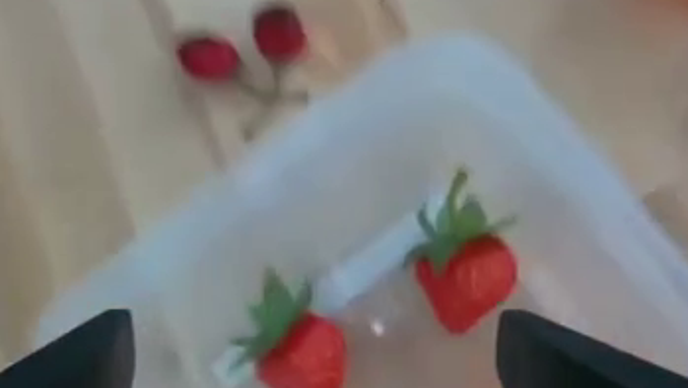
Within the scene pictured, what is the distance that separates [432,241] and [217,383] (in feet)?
0.33

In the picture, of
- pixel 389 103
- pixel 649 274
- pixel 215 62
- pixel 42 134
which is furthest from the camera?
pixel 42 134

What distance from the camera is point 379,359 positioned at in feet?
0.77

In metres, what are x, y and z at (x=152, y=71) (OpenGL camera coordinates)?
(-0.082, 0.052, -0.271)

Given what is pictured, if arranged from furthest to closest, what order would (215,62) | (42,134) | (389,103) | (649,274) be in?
(42,134) > (215,62) > (649,274) > (389,103)

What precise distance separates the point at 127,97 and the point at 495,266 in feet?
0.55

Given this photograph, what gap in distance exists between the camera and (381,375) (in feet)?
0.77

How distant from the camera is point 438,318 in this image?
0.22 meters

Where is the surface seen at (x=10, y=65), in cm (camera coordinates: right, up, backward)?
(-15.4, 5.9, -28.3)

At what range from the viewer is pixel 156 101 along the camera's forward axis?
26.8 cm

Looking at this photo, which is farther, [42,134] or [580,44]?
[42,134]

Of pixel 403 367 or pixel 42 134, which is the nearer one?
pixel 403 367

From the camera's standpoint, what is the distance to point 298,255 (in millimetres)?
247

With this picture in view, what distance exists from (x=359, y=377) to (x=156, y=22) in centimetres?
17.1

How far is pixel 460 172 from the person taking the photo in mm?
244

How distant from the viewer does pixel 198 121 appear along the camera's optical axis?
0.866 ft

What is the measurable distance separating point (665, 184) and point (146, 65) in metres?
0.20

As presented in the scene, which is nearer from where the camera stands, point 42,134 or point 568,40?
point 568,40

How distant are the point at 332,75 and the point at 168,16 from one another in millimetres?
79

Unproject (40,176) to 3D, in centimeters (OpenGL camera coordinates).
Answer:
(-13.4, 0.8, -27.1)

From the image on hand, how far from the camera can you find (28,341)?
0.26m

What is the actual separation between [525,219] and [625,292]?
41 millimetres

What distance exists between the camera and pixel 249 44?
267mm
